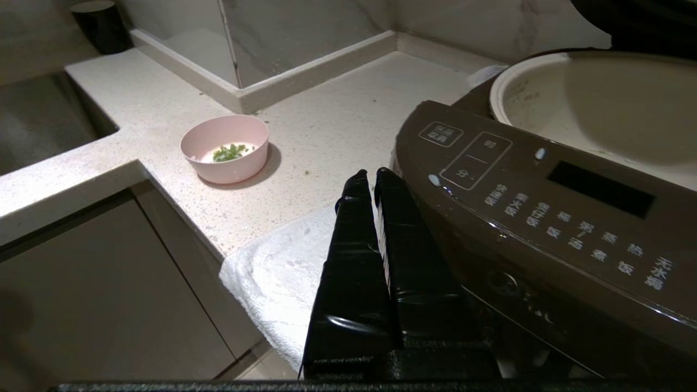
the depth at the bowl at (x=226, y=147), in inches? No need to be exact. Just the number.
21

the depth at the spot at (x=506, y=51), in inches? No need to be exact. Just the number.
25

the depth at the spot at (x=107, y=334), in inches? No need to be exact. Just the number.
26

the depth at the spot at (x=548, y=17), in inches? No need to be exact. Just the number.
22

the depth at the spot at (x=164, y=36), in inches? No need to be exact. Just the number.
28

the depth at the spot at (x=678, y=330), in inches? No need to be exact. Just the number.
5

